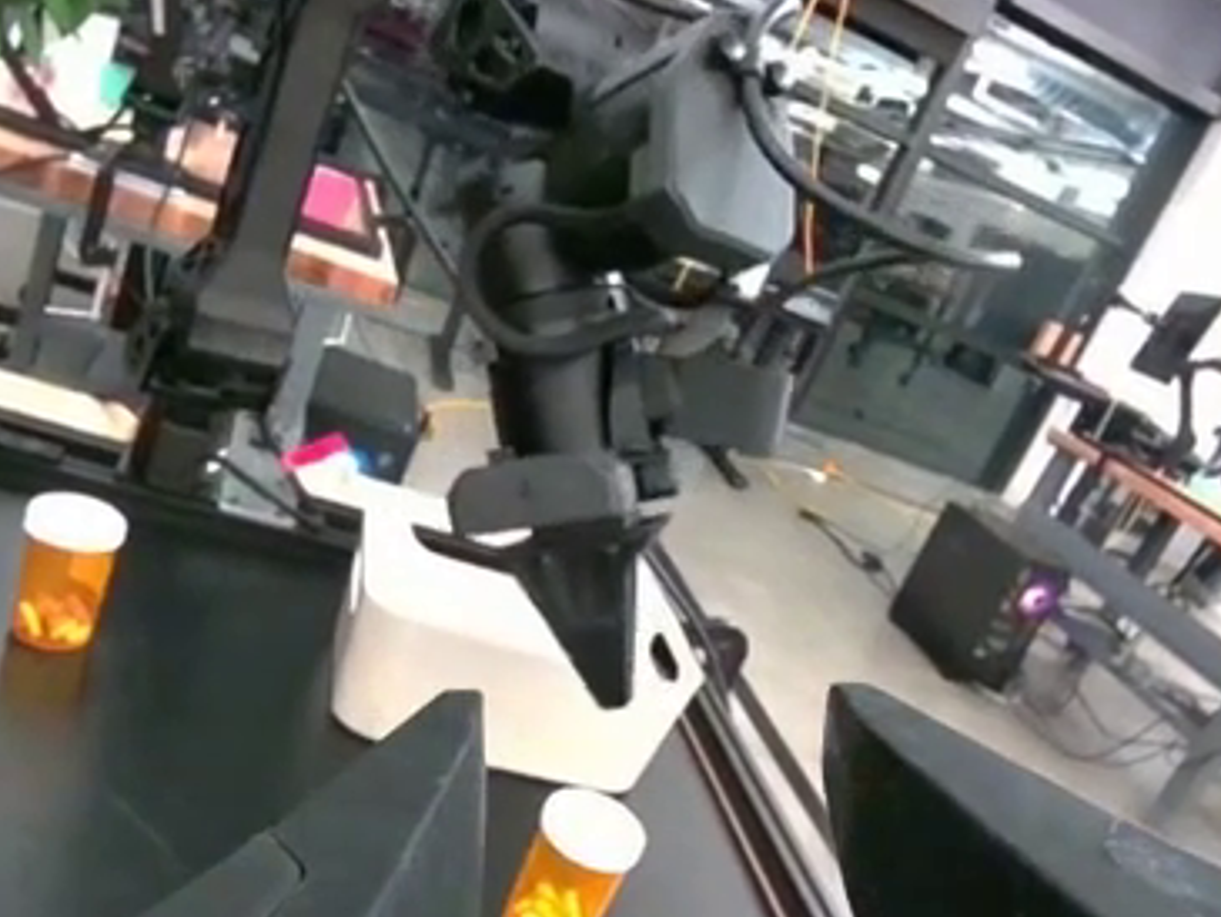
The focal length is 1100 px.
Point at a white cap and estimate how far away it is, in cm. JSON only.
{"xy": [71, 520], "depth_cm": 53.3}
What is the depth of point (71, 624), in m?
0.541
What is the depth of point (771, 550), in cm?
421.8
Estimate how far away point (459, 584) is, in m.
0.669
